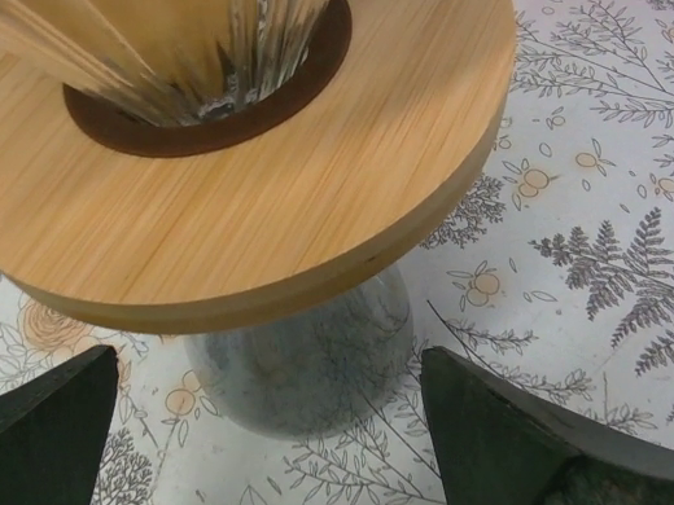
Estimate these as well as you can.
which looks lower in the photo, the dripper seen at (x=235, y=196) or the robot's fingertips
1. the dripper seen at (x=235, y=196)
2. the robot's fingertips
2.
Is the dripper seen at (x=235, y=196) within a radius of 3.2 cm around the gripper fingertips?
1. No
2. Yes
1.
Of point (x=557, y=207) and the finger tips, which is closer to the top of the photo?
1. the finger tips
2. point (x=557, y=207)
2.
